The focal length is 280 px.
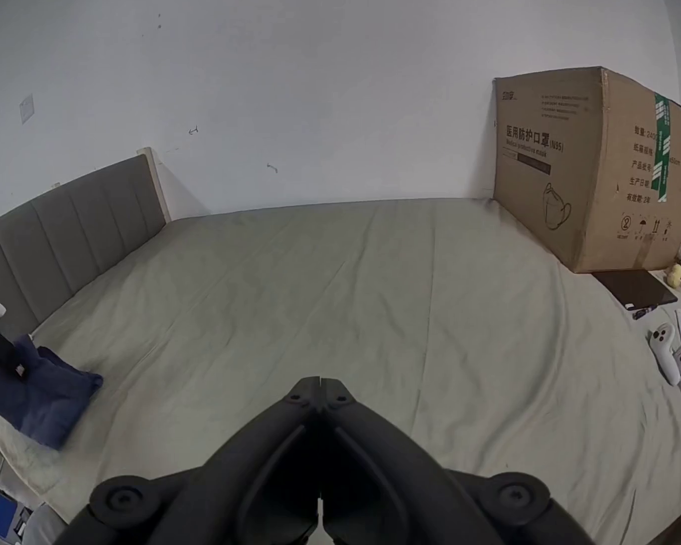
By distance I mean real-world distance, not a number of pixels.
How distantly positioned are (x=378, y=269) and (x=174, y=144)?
3.536ft

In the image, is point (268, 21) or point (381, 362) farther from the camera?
point (268, 21)

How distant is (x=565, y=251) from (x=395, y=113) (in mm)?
749

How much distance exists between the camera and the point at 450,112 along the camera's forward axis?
0.923 metres

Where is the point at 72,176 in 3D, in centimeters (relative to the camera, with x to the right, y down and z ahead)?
(-159.8, -57.3, 111.6)

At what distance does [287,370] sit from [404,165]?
36.15 inches

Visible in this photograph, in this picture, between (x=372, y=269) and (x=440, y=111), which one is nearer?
(x=372, y=269)

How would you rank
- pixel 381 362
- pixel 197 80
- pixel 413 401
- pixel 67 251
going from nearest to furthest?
pixel 413 401 → pixel 381 362 → pixel 67 251 → pixel 197 80

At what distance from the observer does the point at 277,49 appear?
834mm

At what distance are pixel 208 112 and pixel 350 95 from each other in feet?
1.929

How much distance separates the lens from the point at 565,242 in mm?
601

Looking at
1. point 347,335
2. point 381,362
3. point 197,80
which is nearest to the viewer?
point 381,362

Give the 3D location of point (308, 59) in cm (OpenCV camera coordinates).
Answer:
(-10.3, -79.0, 85.6)

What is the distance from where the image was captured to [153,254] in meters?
0.860

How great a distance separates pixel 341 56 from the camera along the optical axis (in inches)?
33.26

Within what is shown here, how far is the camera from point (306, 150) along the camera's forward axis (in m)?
1.046

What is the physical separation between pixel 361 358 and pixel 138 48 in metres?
1.521

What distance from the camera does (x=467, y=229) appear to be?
0.804m

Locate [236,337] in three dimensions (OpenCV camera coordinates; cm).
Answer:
(-18.6, 11.8, 48.3)

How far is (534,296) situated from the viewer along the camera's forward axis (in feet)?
1.660

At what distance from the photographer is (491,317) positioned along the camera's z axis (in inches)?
18.55

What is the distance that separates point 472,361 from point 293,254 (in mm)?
514

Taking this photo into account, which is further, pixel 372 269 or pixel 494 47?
pixel 494 47
